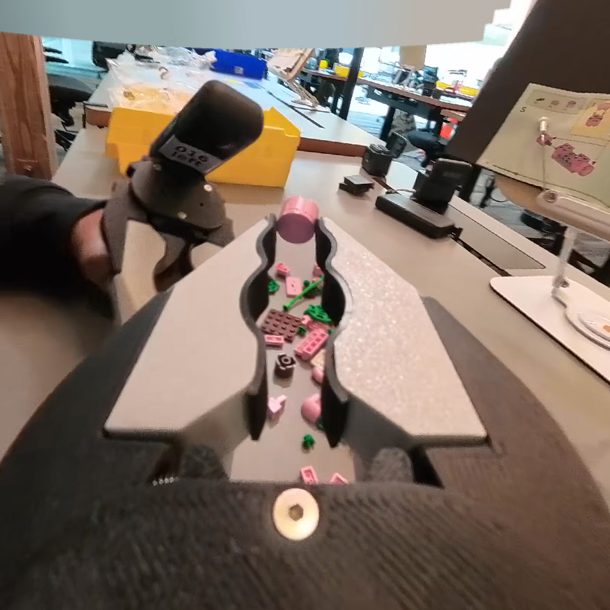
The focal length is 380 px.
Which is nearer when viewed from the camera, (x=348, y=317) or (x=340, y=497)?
(x=340, y=497)

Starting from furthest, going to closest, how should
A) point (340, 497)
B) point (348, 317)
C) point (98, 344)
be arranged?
1. point (98, 344)
2. point (348, 317)
3. point (340, 497)

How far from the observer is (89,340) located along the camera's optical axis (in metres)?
0.29

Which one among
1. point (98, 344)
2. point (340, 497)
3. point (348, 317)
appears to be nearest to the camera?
point (340, 497)

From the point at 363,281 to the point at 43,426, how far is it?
7.3cm

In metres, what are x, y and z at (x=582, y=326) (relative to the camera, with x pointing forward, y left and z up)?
(0.439, -0.314, -0.019)

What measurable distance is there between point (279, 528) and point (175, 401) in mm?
29

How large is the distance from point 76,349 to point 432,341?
279 mm

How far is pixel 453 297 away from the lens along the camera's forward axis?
455 millimetres

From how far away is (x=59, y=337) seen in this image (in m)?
0.29

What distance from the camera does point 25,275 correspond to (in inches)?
13.05

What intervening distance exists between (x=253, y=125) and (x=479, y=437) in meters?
0.21

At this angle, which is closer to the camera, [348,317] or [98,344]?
[348,317]

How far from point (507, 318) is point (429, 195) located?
37.2cm

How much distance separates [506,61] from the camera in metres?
0.41

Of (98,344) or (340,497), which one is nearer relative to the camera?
(340,497)

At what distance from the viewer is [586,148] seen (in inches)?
13.81

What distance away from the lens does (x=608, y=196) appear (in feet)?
1.12

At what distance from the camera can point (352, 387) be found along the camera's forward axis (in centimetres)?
7.4

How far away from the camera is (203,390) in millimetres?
73

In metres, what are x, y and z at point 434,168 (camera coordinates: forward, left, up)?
(0.681, -0.243, 0.261)

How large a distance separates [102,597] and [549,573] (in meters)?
0.05

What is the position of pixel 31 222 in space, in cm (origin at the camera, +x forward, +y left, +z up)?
(30.6, 23.0, 7.2)
